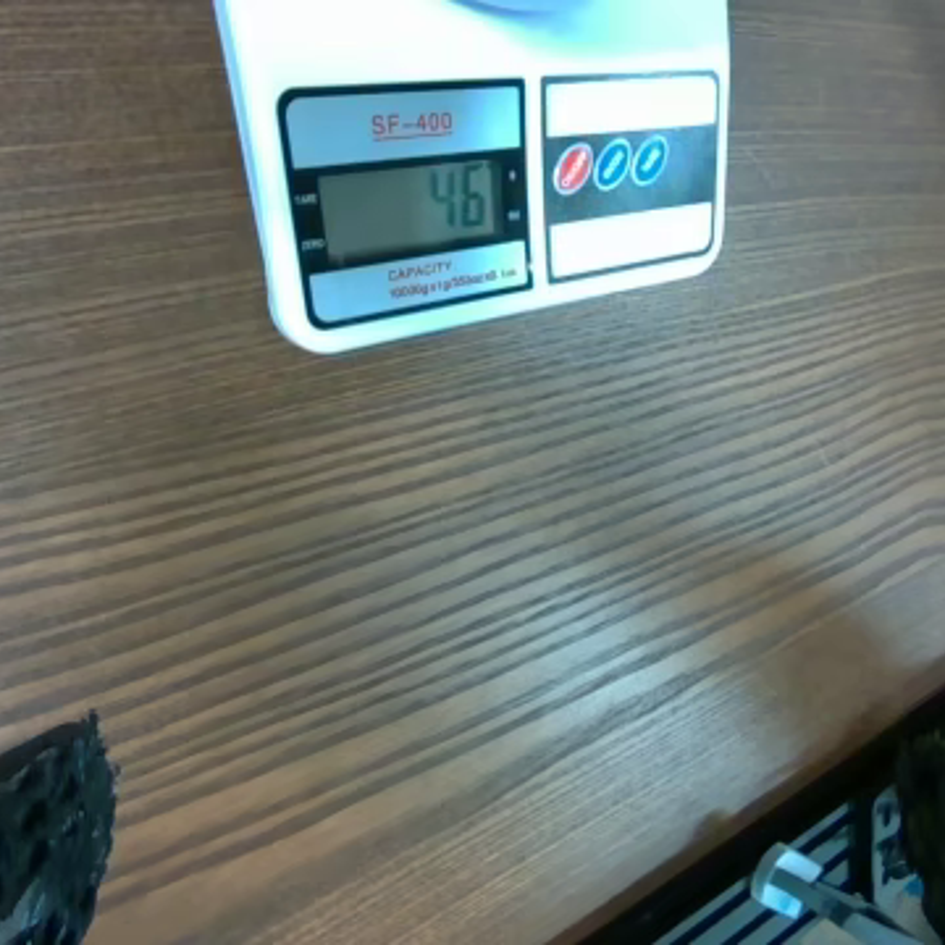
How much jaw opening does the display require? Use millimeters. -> 19 millimeters
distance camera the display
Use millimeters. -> 213 millimeters
